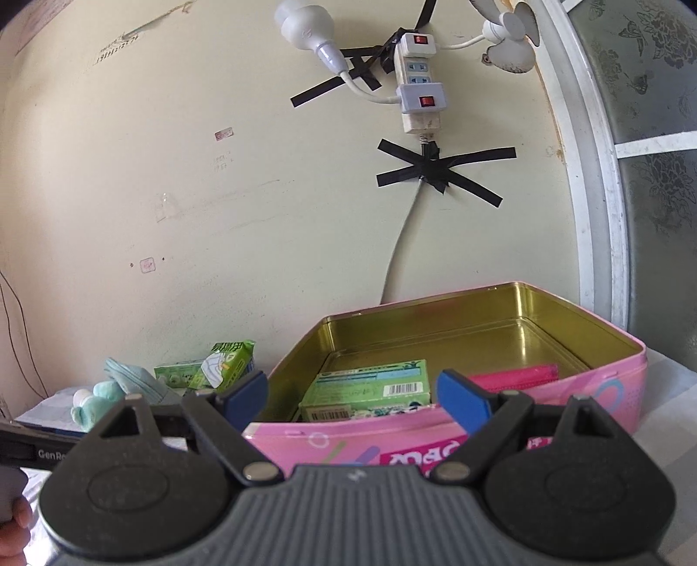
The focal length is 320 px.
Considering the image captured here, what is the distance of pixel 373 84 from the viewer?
42.1 cm

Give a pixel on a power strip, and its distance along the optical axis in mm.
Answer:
(419, 87), 363 mm

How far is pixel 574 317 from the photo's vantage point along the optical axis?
0.282 meters

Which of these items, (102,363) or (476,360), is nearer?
(476,360)

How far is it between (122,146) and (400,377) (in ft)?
1.993

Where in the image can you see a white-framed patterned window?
(654,174)

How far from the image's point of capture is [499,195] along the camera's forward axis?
1.513 feet

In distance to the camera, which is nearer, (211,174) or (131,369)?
(131,369)

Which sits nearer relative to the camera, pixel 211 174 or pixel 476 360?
pixel 476 360

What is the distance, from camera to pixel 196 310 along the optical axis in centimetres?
49.9

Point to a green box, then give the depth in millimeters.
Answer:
(370,390), 300 millimeters

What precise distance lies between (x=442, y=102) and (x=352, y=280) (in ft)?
0.971

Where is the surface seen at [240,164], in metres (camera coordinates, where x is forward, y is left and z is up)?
(0.448, 0.179, 0.211)

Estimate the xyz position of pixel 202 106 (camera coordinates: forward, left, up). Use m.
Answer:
(0.422, 0.254, 0.320)

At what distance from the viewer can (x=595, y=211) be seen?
1.380 feet

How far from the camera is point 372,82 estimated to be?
420mm

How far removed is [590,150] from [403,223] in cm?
35.5

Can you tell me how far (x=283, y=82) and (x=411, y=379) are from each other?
0.467 metres

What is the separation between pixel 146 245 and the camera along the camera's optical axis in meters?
0.473

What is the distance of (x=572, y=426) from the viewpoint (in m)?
0.064
